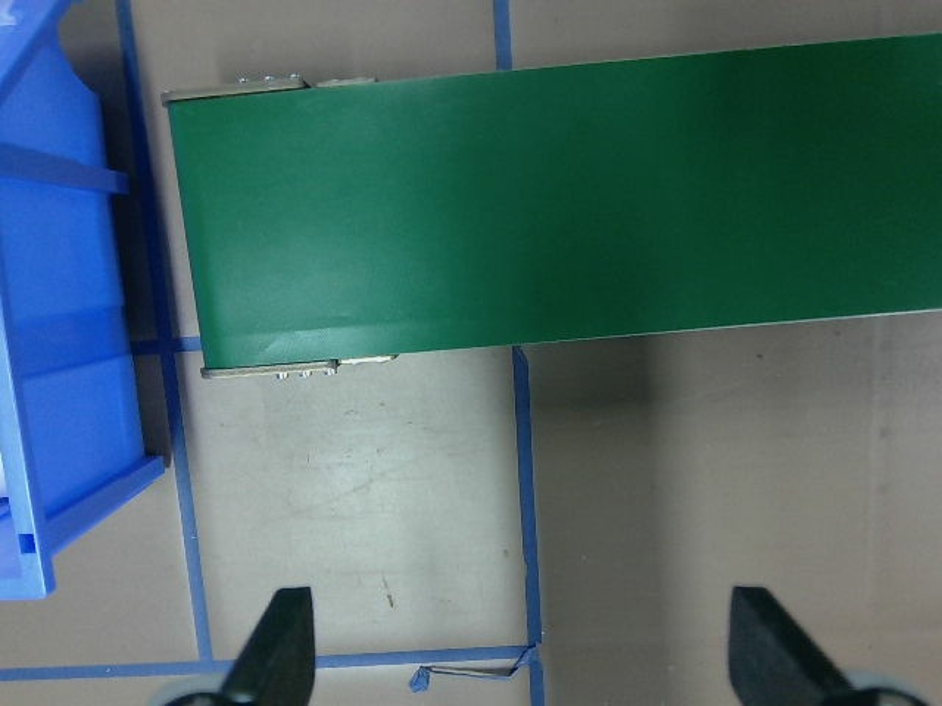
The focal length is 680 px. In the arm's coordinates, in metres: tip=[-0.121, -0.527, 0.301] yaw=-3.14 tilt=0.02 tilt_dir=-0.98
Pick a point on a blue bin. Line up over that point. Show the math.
Blue bin: at (74, 462)
Going straight down, the gripper lands at: (502, 398)
Error right in the image ≈ -0.243 m
Error up in the image ≈ -0.019 m
Image right, in the arm's axes = (cos(yaw), sin(yaw)) = (cos(-3.14), sin(-3.14)) = (-1.000, -0.002)
Image up, in the arm's axes = (-sin(yaw), cos(yaw)) = (0.002, -1.000)
Move = error right × image right + error up × image up = -0.243 × (-1.000, -0.002) + (-0.019) × (0.002, -1.000) = (0.243, 0.019) m
Target = tip + move = (-0.121, -0.527) + (0.243, 0.019) = (0.122, -0.508) m
Distance to move = √(0.243² + 0.019²) = 0.244 m
Lined up before the move (within 0.02 m)? 0.244 ≥ 0.02, so no
